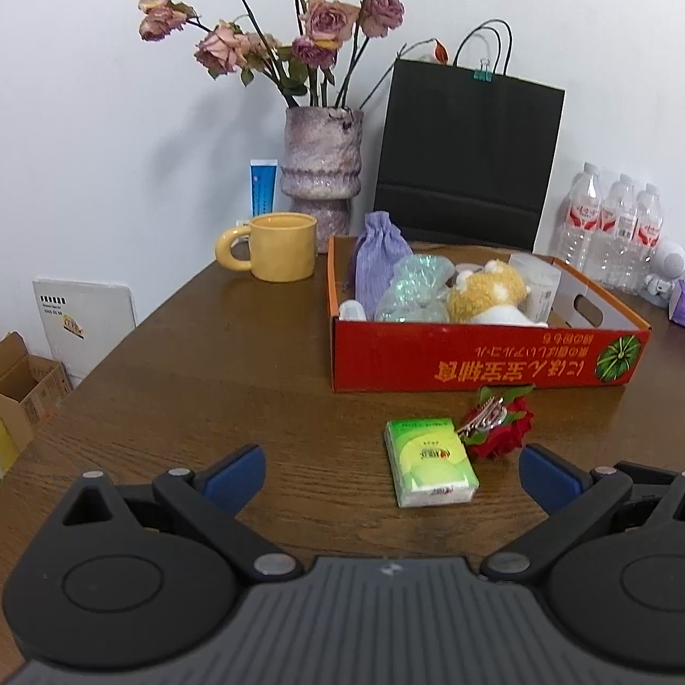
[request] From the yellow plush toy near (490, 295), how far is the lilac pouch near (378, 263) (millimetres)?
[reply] 146 mm
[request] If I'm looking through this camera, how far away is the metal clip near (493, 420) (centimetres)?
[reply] 27.5 cm
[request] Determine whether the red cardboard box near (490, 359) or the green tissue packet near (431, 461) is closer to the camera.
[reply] the green tissue packet
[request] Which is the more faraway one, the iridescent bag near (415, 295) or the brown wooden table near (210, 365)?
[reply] the iridescent bag
